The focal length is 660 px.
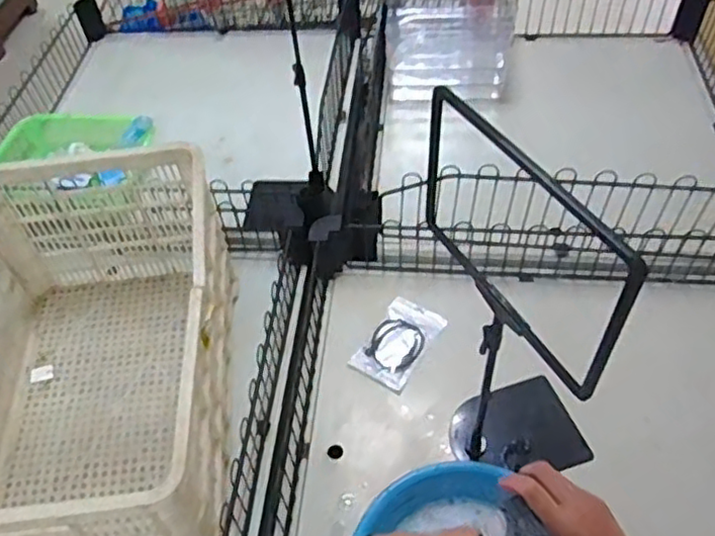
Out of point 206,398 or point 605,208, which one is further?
point 605,208

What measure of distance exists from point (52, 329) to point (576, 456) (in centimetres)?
96.7

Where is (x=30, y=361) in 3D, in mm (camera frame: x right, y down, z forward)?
(-605, 173, 1198)

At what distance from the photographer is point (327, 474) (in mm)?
1027

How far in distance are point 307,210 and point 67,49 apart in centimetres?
108.3

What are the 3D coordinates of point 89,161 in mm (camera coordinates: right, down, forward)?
(-441, -175, 1068)

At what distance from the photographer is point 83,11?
1.90 m

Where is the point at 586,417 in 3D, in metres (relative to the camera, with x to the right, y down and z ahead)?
(0.361, 0.236, 1.063)

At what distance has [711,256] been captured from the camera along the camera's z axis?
4.014 ft

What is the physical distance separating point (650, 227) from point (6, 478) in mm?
1169

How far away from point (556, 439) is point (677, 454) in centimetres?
17.7

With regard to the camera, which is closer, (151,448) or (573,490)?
(573,490)

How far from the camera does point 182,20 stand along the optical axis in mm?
1969

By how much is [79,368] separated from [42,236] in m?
0.26

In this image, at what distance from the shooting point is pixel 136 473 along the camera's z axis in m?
1.04

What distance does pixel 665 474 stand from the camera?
1019 millimetres

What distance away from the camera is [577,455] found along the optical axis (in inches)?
40.88

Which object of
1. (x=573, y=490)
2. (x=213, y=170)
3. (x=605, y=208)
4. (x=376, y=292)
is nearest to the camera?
(x=573, y=490)

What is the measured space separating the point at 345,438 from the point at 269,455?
0.409ft

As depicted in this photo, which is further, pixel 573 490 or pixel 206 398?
pixel 206 398

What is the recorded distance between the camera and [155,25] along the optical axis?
6.492ft

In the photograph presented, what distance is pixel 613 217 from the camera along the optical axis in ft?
3.89

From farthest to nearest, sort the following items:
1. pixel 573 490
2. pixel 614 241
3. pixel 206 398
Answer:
pixel 206 398 > pixel 573 490 > pixel 614 241
